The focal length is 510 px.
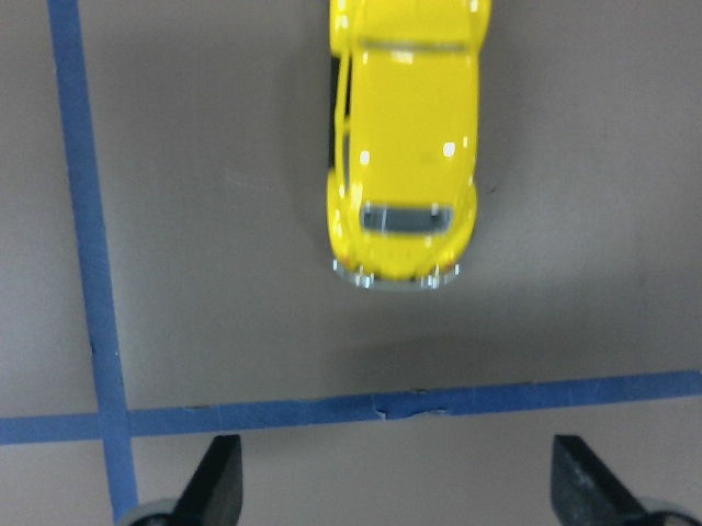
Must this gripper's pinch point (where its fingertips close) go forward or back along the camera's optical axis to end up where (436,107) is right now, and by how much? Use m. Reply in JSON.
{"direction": "back", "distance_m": 0.022}

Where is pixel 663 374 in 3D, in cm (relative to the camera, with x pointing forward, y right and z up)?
(18.4, 11.2, -4.1)

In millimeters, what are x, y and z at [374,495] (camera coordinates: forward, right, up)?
(185, 7, -86)

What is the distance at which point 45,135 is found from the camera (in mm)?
169

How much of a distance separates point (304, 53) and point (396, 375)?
11.5 cm

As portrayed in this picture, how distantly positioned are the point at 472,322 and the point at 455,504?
6.8 cm

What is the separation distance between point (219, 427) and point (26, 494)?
0.074 meters

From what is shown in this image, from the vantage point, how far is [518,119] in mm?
173

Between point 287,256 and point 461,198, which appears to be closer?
point 461,198

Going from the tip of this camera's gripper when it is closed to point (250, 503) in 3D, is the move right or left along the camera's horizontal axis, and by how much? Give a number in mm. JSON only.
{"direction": "left", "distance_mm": 50}

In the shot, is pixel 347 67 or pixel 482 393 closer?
pixel 347 67

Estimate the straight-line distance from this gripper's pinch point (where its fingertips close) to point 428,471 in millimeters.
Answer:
34

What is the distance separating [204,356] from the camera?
17.8 cm

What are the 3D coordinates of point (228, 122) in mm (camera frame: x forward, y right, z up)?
(170, -43, 47)

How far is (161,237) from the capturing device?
0.173 m

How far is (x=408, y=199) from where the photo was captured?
14.2 centimetres

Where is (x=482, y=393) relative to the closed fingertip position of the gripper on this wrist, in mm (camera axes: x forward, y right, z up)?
(22, 33, 11)

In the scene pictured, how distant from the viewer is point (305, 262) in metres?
0.176

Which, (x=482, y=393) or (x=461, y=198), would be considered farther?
(x=482, y=393)

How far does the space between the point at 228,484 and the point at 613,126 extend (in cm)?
16.6

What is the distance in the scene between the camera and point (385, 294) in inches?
7.00

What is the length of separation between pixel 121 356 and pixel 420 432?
0.109 meters

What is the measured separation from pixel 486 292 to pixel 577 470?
67mm

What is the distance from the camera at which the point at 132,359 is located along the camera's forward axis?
0.583 ft

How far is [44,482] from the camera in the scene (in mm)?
181
